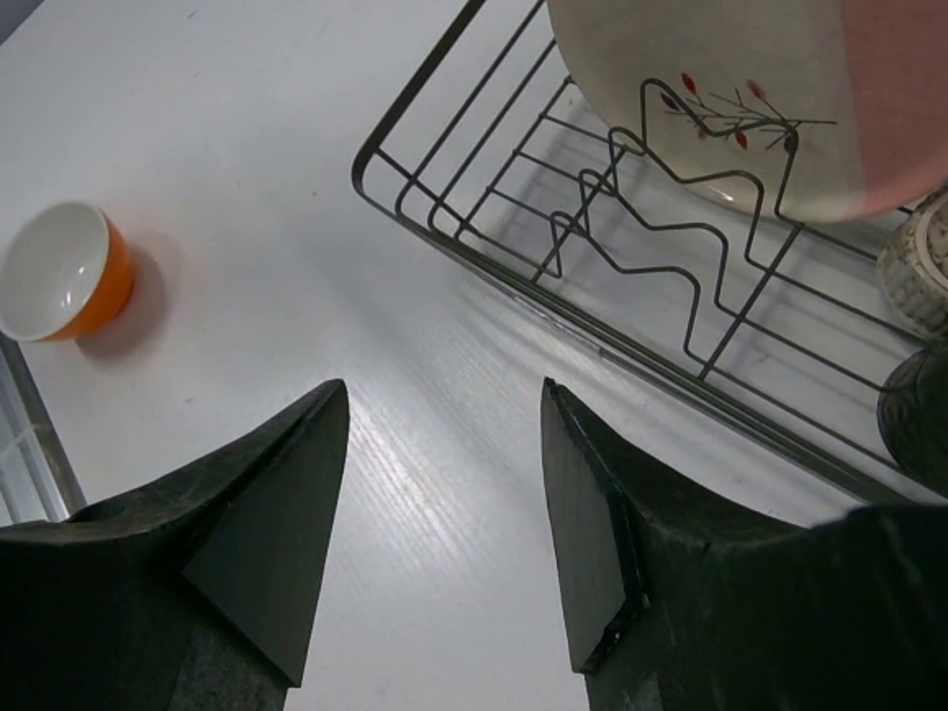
the dark cup seen at (927, 403) L/R of the jaws	right
the dark cup seen at (927, 403) ahead of fingertips along the gripper's pointing direction (centimeters)	5.6
